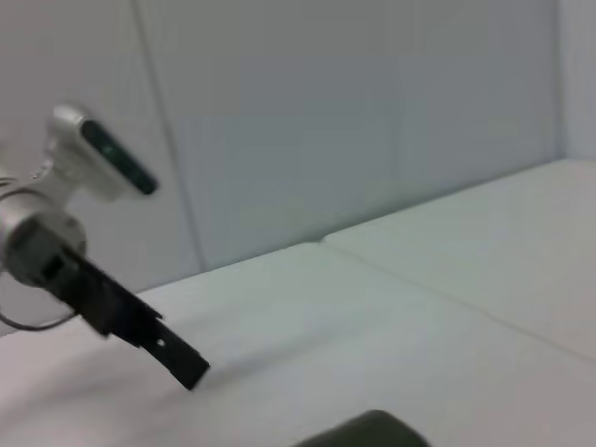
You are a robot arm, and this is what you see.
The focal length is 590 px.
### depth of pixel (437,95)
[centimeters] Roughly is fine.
Looks like 106 centimeters.

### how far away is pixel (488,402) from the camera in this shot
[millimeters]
Depth: 495 millimeters.

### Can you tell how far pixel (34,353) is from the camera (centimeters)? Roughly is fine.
That's 72 centimeters.

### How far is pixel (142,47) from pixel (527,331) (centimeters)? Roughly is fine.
Around 59 centimeters, point to point.

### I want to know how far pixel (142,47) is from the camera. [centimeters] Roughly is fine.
Around 80 centimeters.

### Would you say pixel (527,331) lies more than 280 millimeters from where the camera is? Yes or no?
yes

